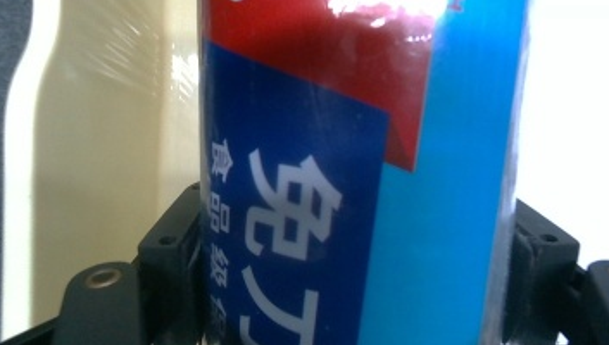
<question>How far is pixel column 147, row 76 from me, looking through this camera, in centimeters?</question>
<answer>approx. 26.6 cm</answer>
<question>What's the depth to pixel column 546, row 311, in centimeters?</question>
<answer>approx. 7.3 cm</answer>
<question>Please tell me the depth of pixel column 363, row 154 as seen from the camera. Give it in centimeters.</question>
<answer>approx. 5.3 cm</answer>
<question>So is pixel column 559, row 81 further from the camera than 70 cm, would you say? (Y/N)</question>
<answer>N</answer>
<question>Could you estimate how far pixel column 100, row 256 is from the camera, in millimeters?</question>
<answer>approx. 215 mm</answer>
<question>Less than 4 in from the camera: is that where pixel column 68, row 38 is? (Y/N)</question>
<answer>N</answer>
